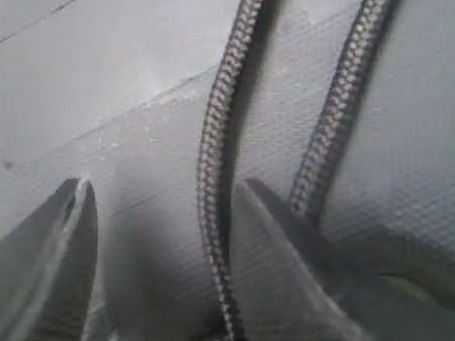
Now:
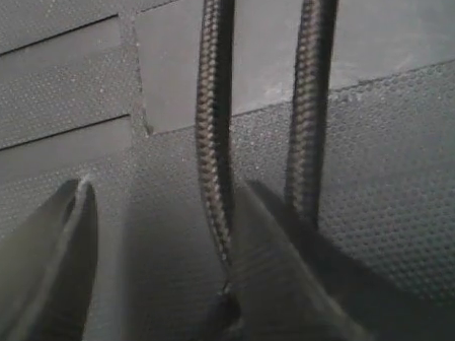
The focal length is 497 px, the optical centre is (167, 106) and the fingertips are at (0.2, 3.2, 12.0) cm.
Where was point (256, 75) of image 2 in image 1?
[96, 93]
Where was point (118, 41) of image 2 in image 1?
out of view
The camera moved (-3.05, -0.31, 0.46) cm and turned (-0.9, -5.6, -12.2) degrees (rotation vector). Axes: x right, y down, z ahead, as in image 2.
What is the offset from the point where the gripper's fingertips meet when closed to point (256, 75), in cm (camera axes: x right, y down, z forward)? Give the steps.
Same point in image 1: (96, 93)
Lens distortion: small
Without the rotation = (96, 93) rotated by (0.9, 5.6, 12.2) degrees = (150, 76)
Shift in x = 150 - 256 = -106 px
Pixels from centre = 150 - 167 = -17 px
Depth = (focal length · move right - pixels from centre · move ahead) / shift = (497 · (-3.05) - (-17) · 0.46) / (-106) = (-1515.85 - (-7.82)) / (-106) = -1508.03 / (-106) = 14.2 cm
Right of the camera = (x - centre x) · depth / focal length = (256 - 167) · 14.2 / 497 = 2.5 cm
Down from the camera = (y - centre y) · depth / focal length = (75 - 106) · 14.2 / 497 = -0.9 cm
Offset = (right, down, depth) - fingertips = (2.5, -0.9, 14.2) - (0.2, 3.2, 12.0) = (2.3, -4.1, 2.2) cm
Between the fingers? no
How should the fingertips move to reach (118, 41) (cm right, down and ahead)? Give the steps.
Same point in image 1: out of view, so can't triangulate
Depth ≈ 15.4 cm
Right of the camera = (x - centre x) · depth / focal length = (118 - 167) · 15.4 / 497 = -1.5 cm
Down from the camera = (y - centre y) · depth / focal length = (41 - 106) · 15.4 / 497 = -2.0 cm
Offset = (right, down, depth) - fingertips = (-1.5, -2.0, 15.4) - (0.2, 3.2, 12.0) = (-1.7, -5.2, 3.4) cm
Between the fingers? no
